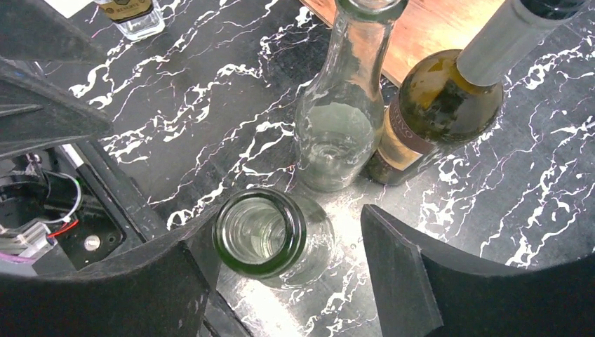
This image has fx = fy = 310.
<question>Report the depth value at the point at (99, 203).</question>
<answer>15.8 in</answer>
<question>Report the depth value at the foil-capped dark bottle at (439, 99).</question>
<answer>8.3 in</answer>
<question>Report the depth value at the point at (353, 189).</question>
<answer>15.8 in</answer>
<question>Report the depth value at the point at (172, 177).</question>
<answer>16.2 in</answer>
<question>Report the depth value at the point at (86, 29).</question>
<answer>18.6 in</answer>
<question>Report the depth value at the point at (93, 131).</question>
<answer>6.6 in</answer>
